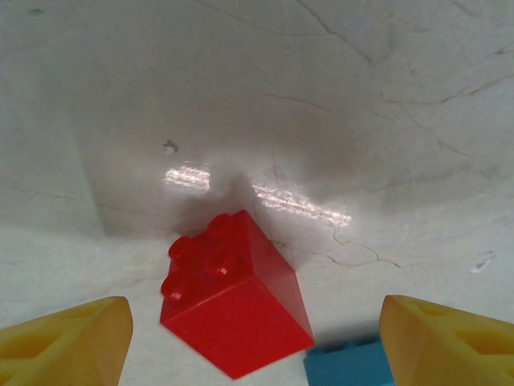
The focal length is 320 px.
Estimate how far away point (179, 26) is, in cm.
7.9
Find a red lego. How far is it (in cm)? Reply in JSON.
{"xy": [233, 301], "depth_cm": 8.6}
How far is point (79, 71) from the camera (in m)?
0.082
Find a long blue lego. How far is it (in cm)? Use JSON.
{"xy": [350, 366], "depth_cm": 14.0}
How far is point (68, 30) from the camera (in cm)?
7.7
